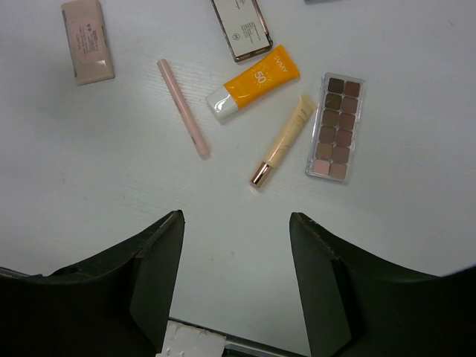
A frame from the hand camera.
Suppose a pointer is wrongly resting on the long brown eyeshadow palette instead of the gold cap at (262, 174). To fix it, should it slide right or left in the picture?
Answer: Left
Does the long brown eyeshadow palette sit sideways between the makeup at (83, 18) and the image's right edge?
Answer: Yes
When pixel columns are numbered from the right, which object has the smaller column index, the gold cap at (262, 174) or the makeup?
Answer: The gold cap
